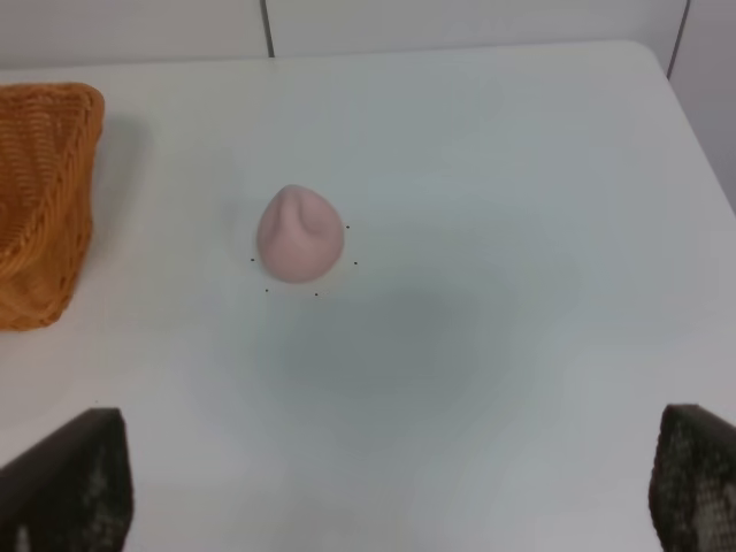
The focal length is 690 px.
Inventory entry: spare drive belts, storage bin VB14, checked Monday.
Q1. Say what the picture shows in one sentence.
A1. The picture shows a small pink object on a pale table, with a brown woven basket partly in view on the left and dark gripper fingers at the bottom corners.

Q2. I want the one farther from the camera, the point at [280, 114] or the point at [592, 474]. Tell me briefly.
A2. the point at [280, 114]

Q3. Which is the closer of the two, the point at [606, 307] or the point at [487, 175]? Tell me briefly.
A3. The closer one is the point at [606, 307].

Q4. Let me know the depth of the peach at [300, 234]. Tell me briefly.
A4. The peach at [300, 234] sits about 473 mm away.

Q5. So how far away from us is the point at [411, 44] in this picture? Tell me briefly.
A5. Approximately 696 mm.

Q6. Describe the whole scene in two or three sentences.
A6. A rounded pink object with a raised ridge sits on a smooth, pale tabletop, with a few tiny dark specks around it. Part of a brown woven basket shows at the left edge. Two dark, blurry gripper fingers reach in from the lower corners.

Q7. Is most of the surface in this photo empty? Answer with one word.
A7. Yes

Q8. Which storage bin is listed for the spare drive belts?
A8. The spare drive belts are listed in storage bin VB14.

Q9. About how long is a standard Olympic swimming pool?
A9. A standard Olympic swimming pool is 50 metres long.

